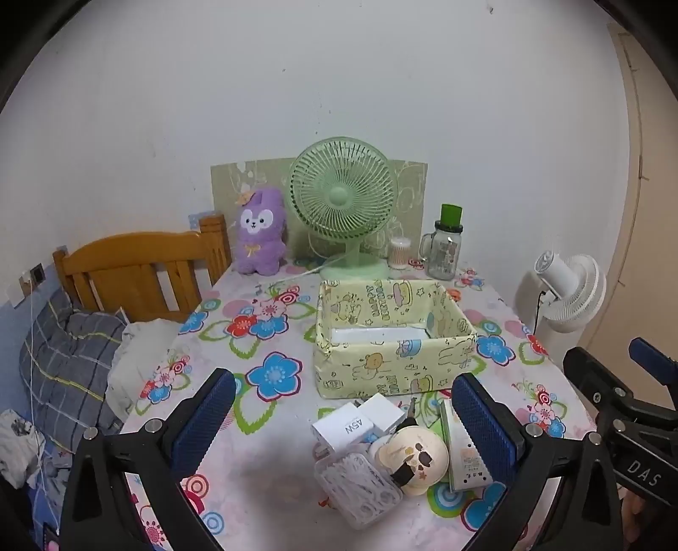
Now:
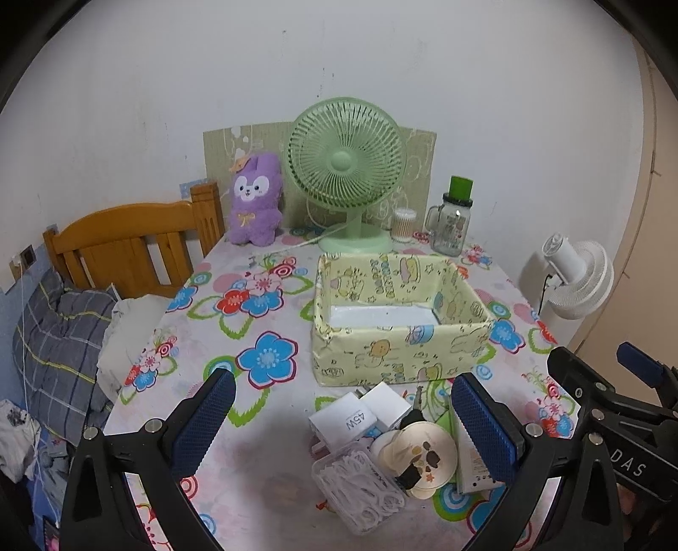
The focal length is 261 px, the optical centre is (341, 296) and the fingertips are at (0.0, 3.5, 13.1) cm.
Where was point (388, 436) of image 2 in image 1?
[384, 439]
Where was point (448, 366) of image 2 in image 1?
[438, 377]
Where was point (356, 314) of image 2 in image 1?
[354, 334]
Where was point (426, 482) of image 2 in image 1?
[419, 479]
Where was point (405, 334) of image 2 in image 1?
[395, 347]
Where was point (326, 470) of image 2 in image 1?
[327, 470]
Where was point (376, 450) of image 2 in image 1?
[373, 452]
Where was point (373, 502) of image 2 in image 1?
[371, 498]
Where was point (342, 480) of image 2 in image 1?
[342, 479]
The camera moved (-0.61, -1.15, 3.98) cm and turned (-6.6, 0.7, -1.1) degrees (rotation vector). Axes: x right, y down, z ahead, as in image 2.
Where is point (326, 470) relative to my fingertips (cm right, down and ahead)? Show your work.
In image 1: (327, 470)
Lens distortion: large, but it has little effect on this depth
Corrected for the turn = (327, 470) rotated by (6.6, -0.7, 1.1) degrees = (322, 429)
Shift in y = 429 − 470 = -41 px
Pixels from centre = 429 − 296 = 133 px
Depth = (focal length × move down − pixels from centre × move ahead) / shift = (261 × (-1.15) − 133 × 3.98) / (-41) = (-300.15 − 529.34) / (-41) = -829.49 / (-41) = 20.2 cm
Right of the camera ≈ -1.5 cm
Down from the camera ≈ 16.1 cm
Offset = (right, down, depth) − fingertips = (-1.5, 16.1, 20.2) − (0.0, 3.5, 13.1) = (-1.5, 12.6, 7.1) cm
If I closed now, would that point be between the fingertips? no
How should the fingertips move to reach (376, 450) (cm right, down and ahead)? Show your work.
In image 1: (373, 452)
Lens distortion: large, but it has little effect on this depth
Corrected for the turn = (373, 452) rotated by (6.6, -0.7, 1.1) degrees = (365, 414)
Shift in y = 414 − 450 = -36 px
Pixels from centre = 414 − 296 = 118 px
Depth = (focal length × move down − pixels from centre × move ahead) / shift = (261 × (-1.15) − 118 × 3.98) / (-36) = (-300.15 − 469.64) / (-36) = -769.79 / (-36) = 21.4 cm
Right of the camera ≈ 3.3 cm
Down from the camera ≈ 14.6 cm
Offset = (right, down, depth) − fingertips = (3.3, 14.6, 21.4) − (0.0, 3.5, 13.1) = (3.3, 11.1, 8.3) cm
If I closed now, would that point be between the fingertips? no
